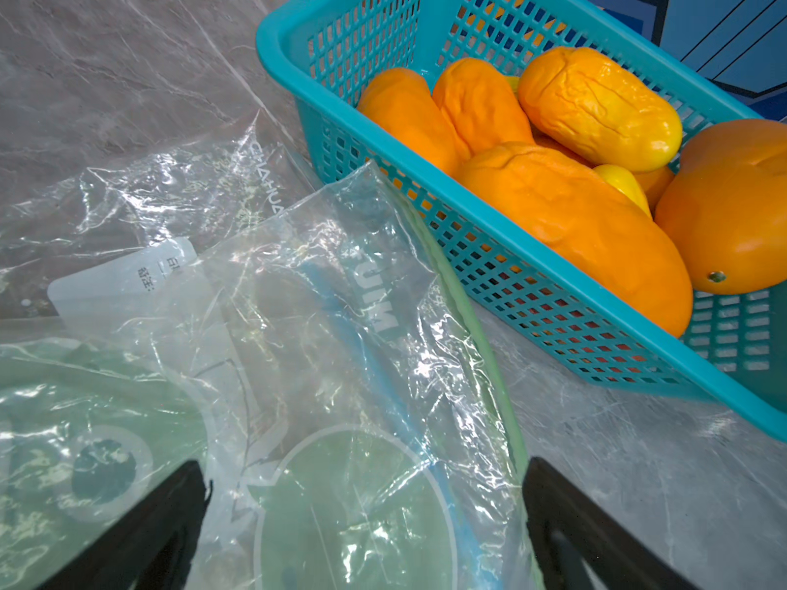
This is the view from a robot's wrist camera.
Estimate the distance from the fingertips to the teal basket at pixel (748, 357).
A) 0.764 m
B) 0.440 m
C) 0.254 m
D) 0.147 m
C
